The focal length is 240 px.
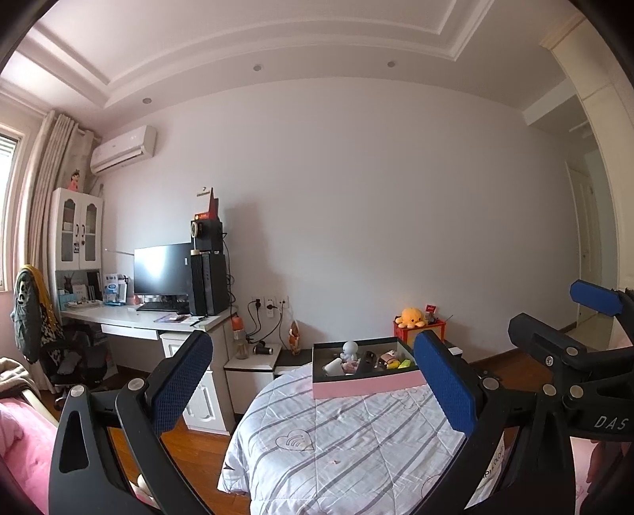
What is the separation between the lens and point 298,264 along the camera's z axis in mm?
1652

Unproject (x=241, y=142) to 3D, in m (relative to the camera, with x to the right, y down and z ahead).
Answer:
(-0.543, -0.924, 1.690)

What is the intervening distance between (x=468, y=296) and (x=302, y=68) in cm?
226.8

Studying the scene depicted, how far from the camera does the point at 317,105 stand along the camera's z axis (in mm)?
1684

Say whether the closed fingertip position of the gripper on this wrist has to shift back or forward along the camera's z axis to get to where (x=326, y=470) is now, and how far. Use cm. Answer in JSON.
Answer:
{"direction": "forward", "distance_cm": 13.7}

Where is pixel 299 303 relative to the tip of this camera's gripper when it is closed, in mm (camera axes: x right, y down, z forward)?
(-79, 254, 1517)

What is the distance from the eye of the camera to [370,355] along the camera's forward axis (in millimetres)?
628

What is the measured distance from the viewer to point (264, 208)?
1.668 m

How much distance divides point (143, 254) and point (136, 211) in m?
0.494

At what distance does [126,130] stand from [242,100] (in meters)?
1.357

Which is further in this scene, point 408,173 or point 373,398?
point 408,173

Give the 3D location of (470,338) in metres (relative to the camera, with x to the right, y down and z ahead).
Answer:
(1.306, 0.633, 1.620)

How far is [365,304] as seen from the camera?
1640 millimetres

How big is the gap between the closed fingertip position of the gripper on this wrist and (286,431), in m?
0.380

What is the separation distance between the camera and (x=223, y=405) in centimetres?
117.6

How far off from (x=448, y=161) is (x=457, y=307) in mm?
1174

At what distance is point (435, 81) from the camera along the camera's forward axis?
1570mm

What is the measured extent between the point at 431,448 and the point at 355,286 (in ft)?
4.522

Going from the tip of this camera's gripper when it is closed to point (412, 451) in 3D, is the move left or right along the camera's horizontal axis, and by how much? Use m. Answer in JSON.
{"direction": "right", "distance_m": 0.165}

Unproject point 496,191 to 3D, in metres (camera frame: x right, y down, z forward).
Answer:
(1.632, -0.606, 1.635)

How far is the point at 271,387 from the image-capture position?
56.5 centimetres

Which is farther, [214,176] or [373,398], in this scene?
[214,176]

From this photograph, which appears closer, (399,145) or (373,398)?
(373,398)

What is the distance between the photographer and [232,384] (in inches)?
50.22

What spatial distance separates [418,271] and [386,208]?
50.5 cm
